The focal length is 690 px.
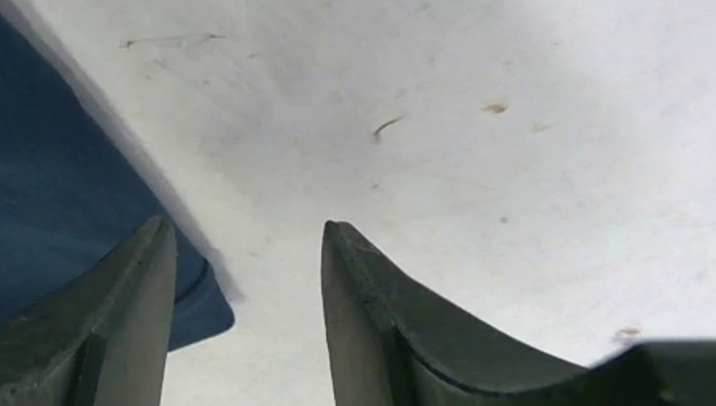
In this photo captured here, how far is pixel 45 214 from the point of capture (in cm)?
16.1

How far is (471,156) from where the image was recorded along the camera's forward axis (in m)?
0.189

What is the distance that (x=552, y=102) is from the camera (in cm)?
18.2

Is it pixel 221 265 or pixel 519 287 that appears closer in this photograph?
pixel 221 265

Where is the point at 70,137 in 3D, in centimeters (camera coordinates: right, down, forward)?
(-6.6, -1.5, 15.1)

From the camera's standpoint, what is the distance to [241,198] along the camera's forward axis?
0.591 feet

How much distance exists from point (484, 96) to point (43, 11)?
10.5cm

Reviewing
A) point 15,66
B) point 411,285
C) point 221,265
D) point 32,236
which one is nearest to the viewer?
point 411,285

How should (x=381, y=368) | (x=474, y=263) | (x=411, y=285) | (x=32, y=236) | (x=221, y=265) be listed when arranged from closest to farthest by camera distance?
(x=381, y=368)
(x=411, y=285)
(x=32, y=236)
(x=221, y=265)
(x=474, y=263)

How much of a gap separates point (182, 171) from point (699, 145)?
14.3 cm

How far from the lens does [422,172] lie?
7.44 inches

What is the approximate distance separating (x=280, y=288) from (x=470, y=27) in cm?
9.6

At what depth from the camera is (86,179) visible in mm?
158

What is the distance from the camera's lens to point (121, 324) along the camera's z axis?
0.290 feet

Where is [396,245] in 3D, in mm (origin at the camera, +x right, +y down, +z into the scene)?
(11, 12, 208)

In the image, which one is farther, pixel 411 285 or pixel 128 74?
pixel 128 74

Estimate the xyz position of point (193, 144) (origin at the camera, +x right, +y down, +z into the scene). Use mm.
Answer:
(-40, -14, 164)

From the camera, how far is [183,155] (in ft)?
0.545

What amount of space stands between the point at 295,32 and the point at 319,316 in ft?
0.341

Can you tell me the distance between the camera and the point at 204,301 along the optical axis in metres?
0.198

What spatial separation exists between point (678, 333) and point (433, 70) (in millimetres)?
169

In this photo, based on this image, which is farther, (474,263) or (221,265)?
(474,263)

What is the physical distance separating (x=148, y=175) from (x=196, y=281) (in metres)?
0.040
